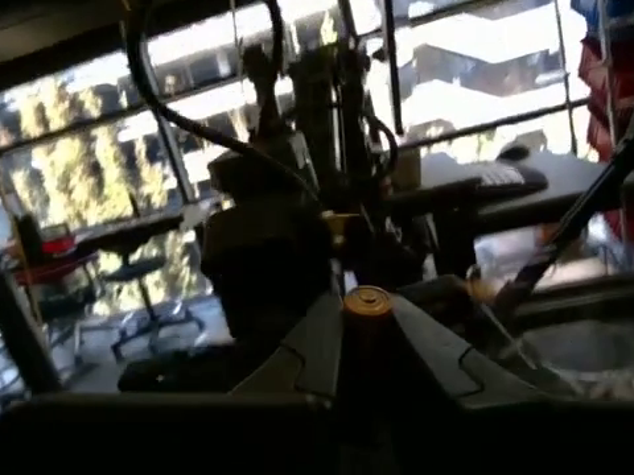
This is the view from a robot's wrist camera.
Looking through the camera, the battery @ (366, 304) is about 9.2 cm away.
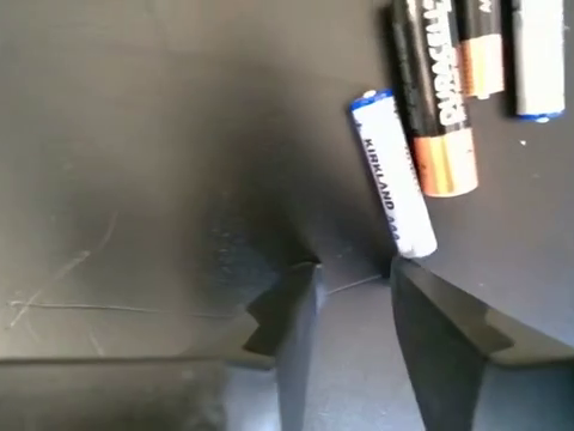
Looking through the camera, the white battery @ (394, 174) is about 9.7 cm away.
